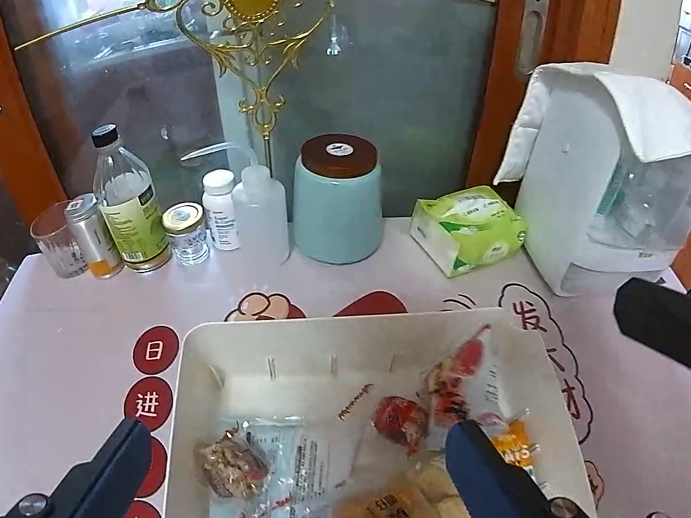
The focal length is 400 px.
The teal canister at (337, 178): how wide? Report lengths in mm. Approx. 103 mm.
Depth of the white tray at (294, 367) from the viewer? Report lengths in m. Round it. Approx. 0.38 m.
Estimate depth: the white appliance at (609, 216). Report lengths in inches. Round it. Approx. 15 in.
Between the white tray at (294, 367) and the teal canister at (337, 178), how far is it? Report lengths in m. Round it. Approx. 0.20 m.
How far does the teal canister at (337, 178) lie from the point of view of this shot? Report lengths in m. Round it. Approx. 0.40 m.
